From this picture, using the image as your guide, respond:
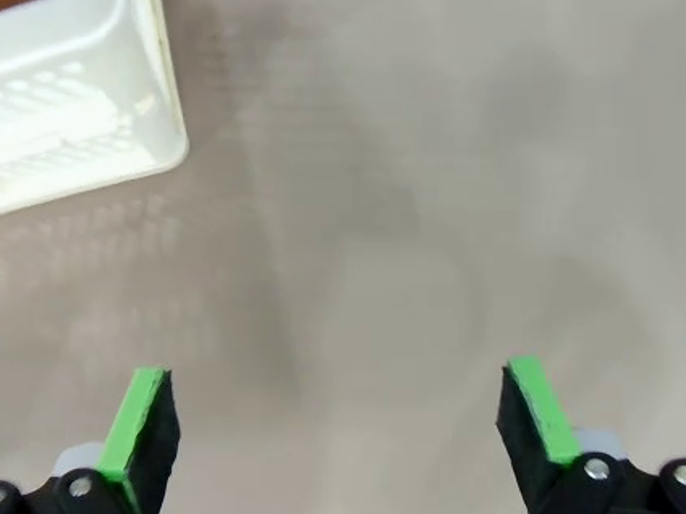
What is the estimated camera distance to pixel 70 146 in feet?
0.811

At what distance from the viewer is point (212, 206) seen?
0.329 meters

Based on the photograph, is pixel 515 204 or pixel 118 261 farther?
pixel 515 204

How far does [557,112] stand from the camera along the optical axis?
358 millimetres

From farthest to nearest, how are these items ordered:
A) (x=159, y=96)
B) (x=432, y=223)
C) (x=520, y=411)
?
1. (x=432, y=223)
2. (x=159, y=96)
3. (x=520, y=411)

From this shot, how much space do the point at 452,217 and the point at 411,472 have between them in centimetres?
15.3

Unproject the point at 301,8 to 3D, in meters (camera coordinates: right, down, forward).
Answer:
(-0.026, -0.155, 0.345)

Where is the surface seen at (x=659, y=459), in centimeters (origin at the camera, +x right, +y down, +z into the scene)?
(21.5, 14.2, 34.6)

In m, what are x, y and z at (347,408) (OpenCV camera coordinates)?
(0.002, 0.086, 0.327)

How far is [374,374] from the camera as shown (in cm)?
33.1

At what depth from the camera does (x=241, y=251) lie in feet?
1.078

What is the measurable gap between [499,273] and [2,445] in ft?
1.044

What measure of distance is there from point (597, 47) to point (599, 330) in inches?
7.64

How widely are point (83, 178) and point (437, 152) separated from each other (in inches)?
8.10

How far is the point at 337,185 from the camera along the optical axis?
33.8 cm

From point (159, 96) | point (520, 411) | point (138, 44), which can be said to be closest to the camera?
point (520, 411)

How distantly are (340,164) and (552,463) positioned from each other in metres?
0.259

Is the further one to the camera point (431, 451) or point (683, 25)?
point (683, 25)

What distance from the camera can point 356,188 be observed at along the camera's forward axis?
13.35 inches

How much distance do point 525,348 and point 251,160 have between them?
19.8 centimetres

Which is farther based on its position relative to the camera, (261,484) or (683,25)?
(683,25)

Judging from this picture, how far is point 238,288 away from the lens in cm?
32.6

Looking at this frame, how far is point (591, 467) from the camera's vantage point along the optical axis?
0.316 ft
